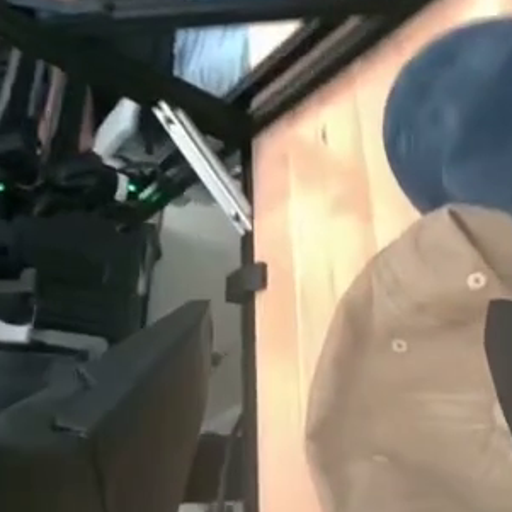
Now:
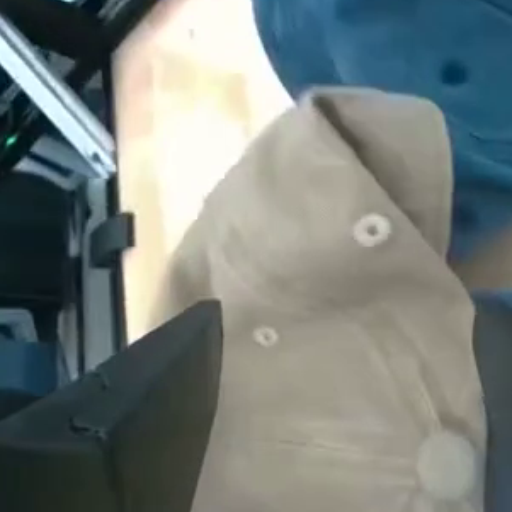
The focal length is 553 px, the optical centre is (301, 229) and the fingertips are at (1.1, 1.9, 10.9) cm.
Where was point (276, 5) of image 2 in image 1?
[403, 135]
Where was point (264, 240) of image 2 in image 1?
[414, 282]
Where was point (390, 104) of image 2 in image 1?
[488, 216]
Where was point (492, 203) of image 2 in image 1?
out of view
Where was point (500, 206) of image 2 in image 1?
out of view
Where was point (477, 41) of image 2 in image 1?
out of view
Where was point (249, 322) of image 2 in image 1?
[390, 336]
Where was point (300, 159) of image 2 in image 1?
[438, 240]
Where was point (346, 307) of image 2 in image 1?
[455, 325]
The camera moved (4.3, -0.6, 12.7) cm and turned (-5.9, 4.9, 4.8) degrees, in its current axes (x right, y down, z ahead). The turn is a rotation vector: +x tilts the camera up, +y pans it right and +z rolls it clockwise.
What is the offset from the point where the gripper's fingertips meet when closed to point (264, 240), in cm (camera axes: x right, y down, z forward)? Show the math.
In image 1: (414, 282)
Lens distortion: small
Without the rotation = (414, 282) rotated by (5.9, -4.9, -4.8) degrees = (367, 217)
Shift in x = 367 - 264 = 103 px
Pixels from centre = 367 - 301 = 66 px
Depth = (focal length * move right - pixels from centre * move ahead) / shift = (553 * 4.3 - 66 * 12.7) / 103 = (2377.9 - 838.2) / 103 = 1539.7 / 103 = 14.9 cm
Right of the camera = (x - centre x) * depth / focal length = (264 - 301) * 14.9 / 553 = -1.0 cm
Down from the camera = (y - centre y) * depth / focal length = (240 - 229) * 14.9 / 553 = 0.3 cm
Offset = (right, down, depth) - fingertips = (-1.0, 0.3, 14.9) - (1.1, 1.9, 10.9) = (-2.1, -1.6, 4.0) cm
Is that point where the fingertips would close? no
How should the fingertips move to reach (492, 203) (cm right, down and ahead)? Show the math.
In image 1: out of view, so can't triangulate
Estimated depth ~ 17.0 cm
Right of the camera = (x - centre x) * depth / focal length = (492 - 301) * 17.0 / 553 = 5.9 cm
Down from the camera = (y - centre y) * depth / focal length = (203 - 229) * 17.0 / 553 = -0.8 cm
Offset = (right, down, depth) - fingertips = (5.9, -0.8, 17.0) - (1.1, 1.9, 10.9) = (4.8, -2.7, 6.1) cm
Is that point where the fingertips would close? no
